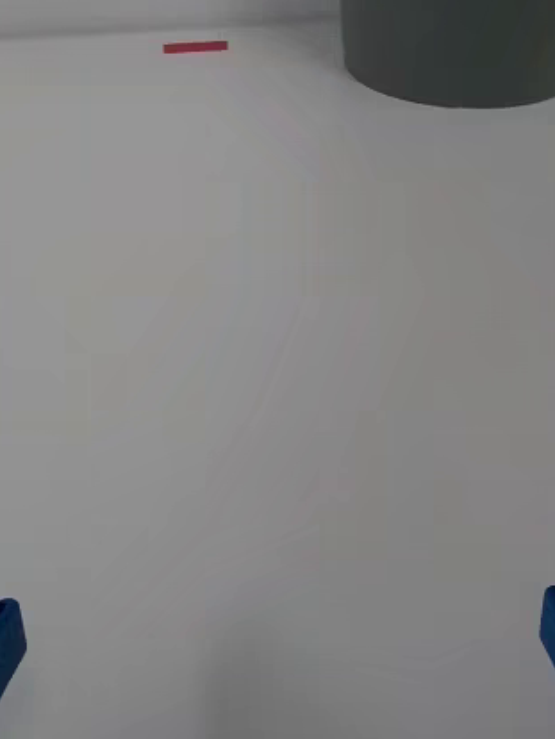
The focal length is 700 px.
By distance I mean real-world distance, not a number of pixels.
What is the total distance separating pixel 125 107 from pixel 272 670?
36.1 cm

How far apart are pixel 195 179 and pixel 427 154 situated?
12.4 centimetres

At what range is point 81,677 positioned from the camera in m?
0.173

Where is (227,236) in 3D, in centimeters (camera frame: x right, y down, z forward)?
(-2.3, -6.0, 32.3)

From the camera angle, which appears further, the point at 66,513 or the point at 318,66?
the point at 318,66

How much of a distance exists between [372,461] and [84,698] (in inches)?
4.26

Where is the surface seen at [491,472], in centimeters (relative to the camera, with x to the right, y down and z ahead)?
(6.8, 3.3, 21.8)

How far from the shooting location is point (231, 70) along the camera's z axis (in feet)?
1.556

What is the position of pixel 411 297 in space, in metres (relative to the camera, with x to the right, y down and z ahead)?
(0.054, -0.029, 0.286)

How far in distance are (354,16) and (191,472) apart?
0.334 meters

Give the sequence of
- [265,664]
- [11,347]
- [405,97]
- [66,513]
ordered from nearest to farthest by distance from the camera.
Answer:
[265,664] < [66,513] < [11,347] < [405,97]

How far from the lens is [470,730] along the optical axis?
160mm

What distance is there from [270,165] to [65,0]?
0.258 meters

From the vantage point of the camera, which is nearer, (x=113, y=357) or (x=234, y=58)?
(x=113, y=357)

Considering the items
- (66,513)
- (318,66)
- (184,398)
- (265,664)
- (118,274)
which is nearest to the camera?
(265,664)

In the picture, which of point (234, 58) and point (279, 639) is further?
point (234, 58)

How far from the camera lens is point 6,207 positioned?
349 millimetres

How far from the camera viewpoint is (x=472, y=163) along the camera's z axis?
1.217 ft

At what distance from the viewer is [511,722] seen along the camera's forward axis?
0.162 metres

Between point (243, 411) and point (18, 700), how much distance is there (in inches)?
4.40

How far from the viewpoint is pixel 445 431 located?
0.231 meters

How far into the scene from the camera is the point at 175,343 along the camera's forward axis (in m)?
0.269

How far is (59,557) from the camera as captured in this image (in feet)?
0.654
